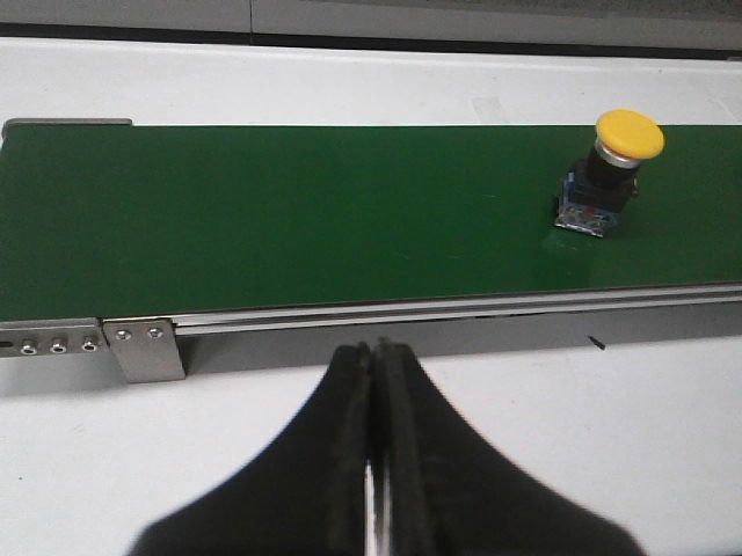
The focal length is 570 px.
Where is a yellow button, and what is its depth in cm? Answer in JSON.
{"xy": [627, 132], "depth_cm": 32.2}
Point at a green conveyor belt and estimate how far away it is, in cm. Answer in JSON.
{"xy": [128, 220], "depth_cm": 33.2}
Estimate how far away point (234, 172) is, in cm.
36.8
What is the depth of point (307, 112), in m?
0.516
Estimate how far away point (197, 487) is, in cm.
31.1
